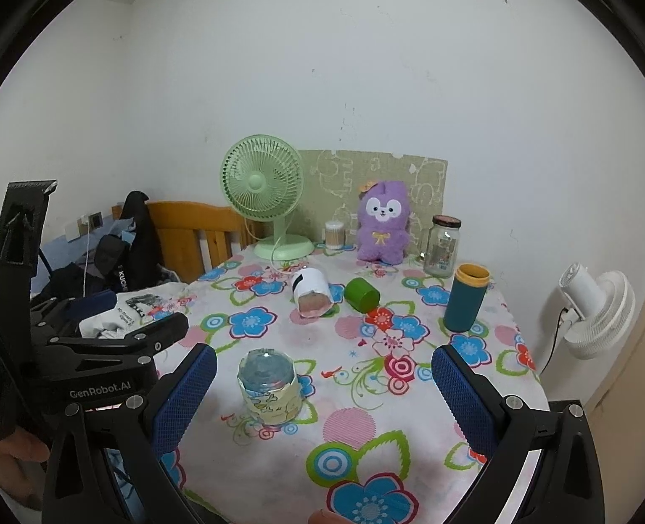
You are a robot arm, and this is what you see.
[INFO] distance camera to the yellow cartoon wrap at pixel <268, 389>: 22.0 cm
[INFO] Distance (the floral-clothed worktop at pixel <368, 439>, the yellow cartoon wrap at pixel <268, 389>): 12.2 cm
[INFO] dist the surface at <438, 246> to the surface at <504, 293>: 34.9 cm
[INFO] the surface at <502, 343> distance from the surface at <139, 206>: 124.4 cm
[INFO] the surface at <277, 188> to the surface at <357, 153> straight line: 26.4 cm
